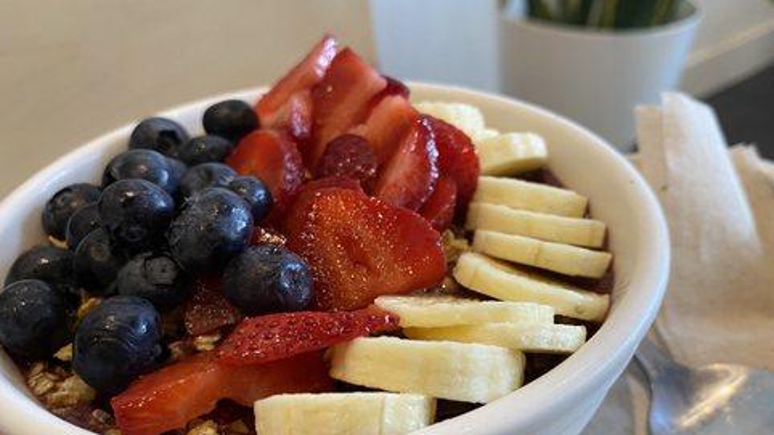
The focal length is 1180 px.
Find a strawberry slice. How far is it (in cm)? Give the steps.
Location: (207, 389)
Edge pixels: (114, 411), (325, 365)
Apparent size = sqrt((325 - 114)^2 + (411 - 365)^2) = 216 px
Real size: about 3.5 cm
Depth = focal length * real size / apparent size = 1180 * 3.5 / 216 = 19.1 cm
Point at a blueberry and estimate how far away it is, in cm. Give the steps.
Location: (118, 342)
Edge pixels: (89, 384), (146, 300)
Apparent size = sqrt((146 - 89)^2 + (384 - 300)^2) = 102 px
Real size: about 1.7 cm
Depth = focal length * real size / apparent size = 1180 * 1.7 / 102 = 19.7 cm
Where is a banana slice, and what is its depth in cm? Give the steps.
Location: (429, 368)
Edge pixels: (333, 360), (522, 374)
Apparent size = sqrt((522 - 333)^2 + (374 - 360)^2) = 190 px
Real size: about 3.1 cm
Depth = focal length * real size / apparent size = 1180 * 3.1 / 190 = 19.3 cm
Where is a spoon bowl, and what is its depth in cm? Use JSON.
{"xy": [745, 434], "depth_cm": 23.2}
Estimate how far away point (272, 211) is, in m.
0.22
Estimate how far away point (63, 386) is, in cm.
20.4
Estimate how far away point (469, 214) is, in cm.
23.9
